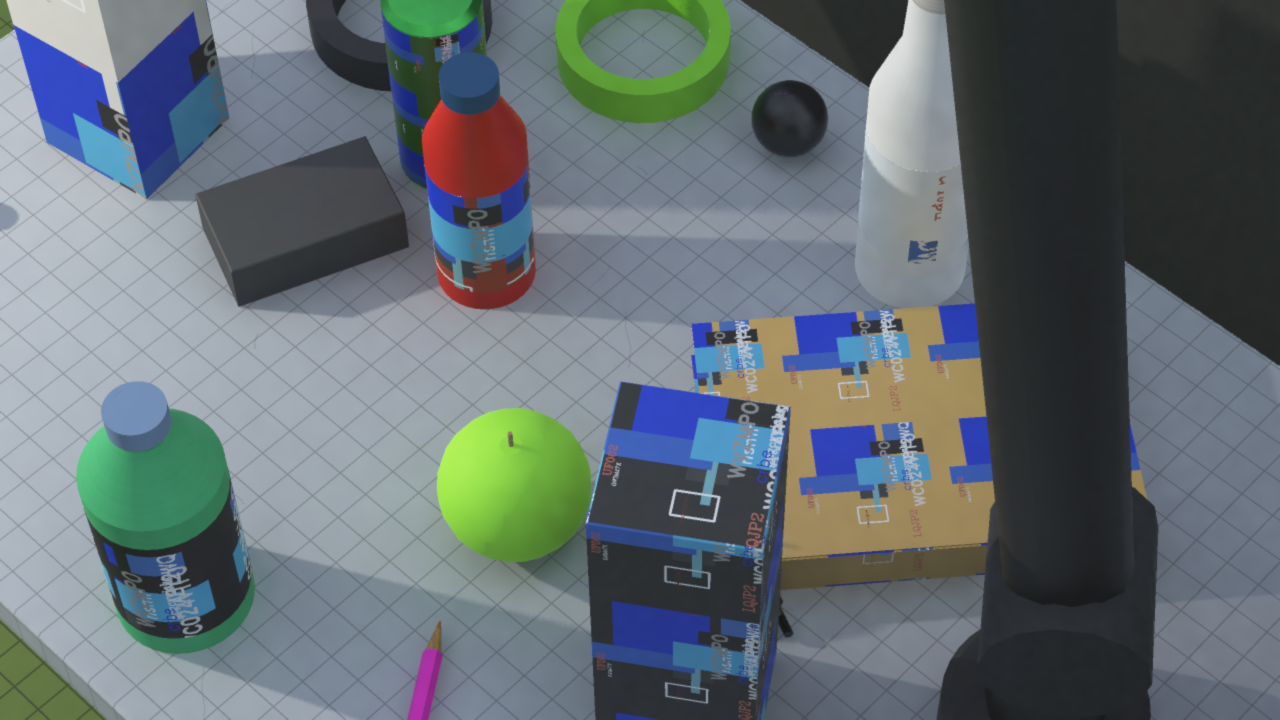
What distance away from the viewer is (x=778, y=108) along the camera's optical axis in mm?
1523

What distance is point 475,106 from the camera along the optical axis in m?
1.38

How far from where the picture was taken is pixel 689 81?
1556mm

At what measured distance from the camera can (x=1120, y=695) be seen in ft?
4.00

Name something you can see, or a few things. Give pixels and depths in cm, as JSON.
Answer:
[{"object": "ball", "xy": [789, 118], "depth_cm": 152.1}, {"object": "bottle", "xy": [165, 522], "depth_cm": 128.0}]

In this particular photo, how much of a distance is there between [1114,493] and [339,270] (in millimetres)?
527

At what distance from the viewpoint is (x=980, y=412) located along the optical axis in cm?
141.6

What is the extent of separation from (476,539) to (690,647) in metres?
0.17

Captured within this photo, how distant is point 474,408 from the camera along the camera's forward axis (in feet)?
4.78

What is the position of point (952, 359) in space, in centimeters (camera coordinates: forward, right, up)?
(143.5, 16.1, 0.0)

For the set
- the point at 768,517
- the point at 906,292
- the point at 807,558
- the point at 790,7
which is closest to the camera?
the point at 768,517

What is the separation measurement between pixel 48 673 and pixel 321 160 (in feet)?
2.91

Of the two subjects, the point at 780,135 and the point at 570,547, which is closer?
the point at 570,547

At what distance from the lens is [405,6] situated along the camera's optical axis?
144.2cm

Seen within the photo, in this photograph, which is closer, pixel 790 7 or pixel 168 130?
pixel 168 130

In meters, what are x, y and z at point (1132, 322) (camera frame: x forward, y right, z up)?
(1.484, 0.263, 0.020)

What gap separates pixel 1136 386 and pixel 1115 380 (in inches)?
15.38

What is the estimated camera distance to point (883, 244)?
1.46m
